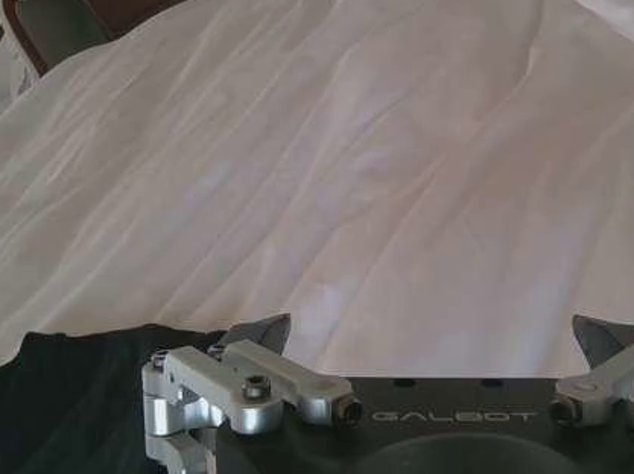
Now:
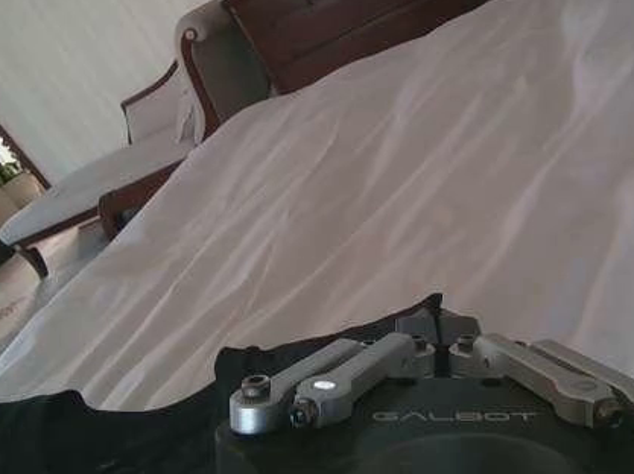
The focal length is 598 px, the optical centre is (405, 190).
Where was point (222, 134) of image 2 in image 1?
[42, 84]
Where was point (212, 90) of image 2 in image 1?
[46, 53]
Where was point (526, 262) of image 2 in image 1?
[263, 120]
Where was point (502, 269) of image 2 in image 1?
[246, 128]
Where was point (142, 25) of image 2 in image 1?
out of view
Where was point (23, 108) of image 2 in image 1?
out of view
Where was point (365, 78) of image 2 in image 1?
[181, 17]
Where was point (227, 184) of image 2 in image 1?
[48, 122]
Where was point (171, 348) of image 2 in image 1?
out of view
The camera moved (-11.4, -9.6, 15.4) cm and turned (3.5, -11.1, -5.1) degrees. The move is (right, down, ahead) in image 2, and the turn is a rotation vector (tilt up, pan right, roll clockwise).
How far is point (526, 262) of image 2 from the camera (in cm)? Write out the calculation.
Same point in image 1: (263, 120)
Lens distortion: small
With the camera's turn undone = (263, 120) rotated by (-3.5, 11.1, 5.1) degrees = (387, 151)
Disparity in x = 387 - 526 = -139 px
Pixels from centre = 387 - 405 = -18 px
Depth = (focal length * move right - pixels from centre * move ahead) / disparity = (598 * (-11.4) - (-18) * 15.4) / (-139) = (-6817.2 - (-277.2)) / (-139) = -6540 / (-139) = 47.1 cm
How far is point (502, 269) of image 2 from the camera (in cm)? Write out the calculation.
Same point in image 1: (246, 128)
Lens distortion: small
With the camera's turn undone = (246, 128) rotated by (-3.5, 11.1, 5.1) degrees = (370, 158)
Disparity in x = 370 - 502 = -132 px
Pixels from centre = 370 - 405 = -35 px
Depth = (focal length * move right - pixels from centre * move ahead) / disparity = (598 * (-11.4) - (-35) * 15.4) / (-132) = (-6817.2 - (-539)) / (-132) = -6278.2 / (-132) = 47.6 cm
